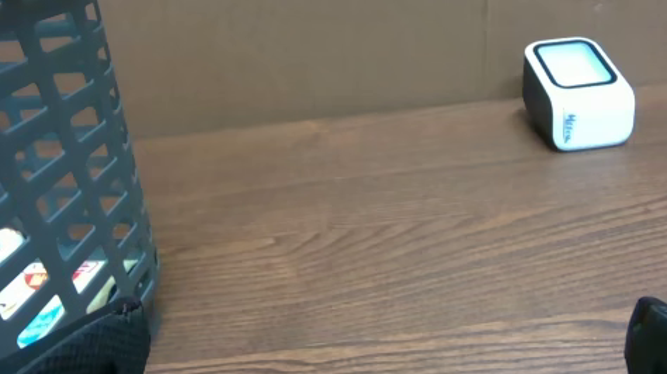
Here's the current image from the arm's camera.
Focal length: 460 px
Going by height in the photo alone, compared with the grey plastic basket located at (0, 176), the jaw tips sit lower.
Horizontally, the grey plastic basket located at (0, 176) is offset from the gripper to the left.
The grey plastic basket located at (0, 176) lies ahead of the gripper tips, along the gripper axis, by 0.095 m.
